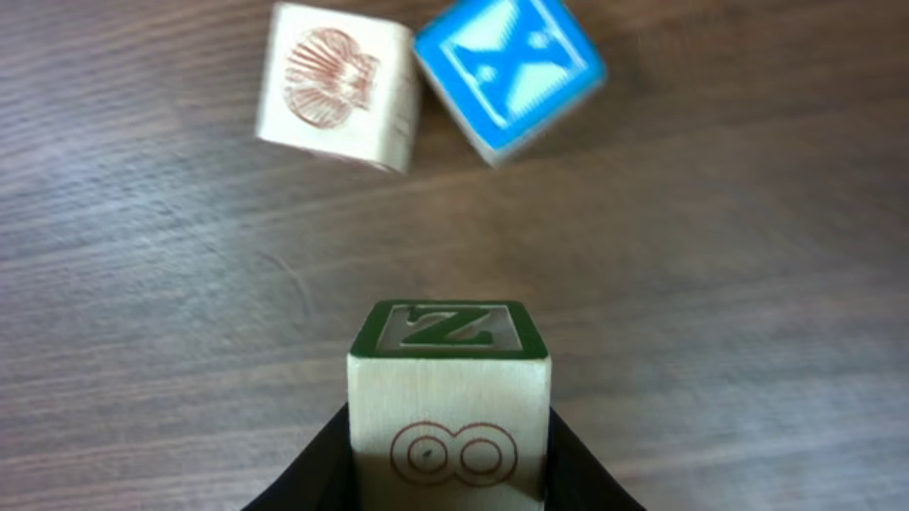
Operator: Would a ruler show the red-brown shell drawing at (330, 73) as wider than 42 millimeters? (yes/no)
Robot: no
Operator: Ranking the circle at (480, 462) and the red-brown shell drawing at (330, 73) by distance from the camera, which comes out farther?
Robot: the red-brown shell drawing
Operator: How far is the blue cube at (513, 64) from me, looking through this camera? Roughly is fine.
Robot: It's 10 centimeters away.
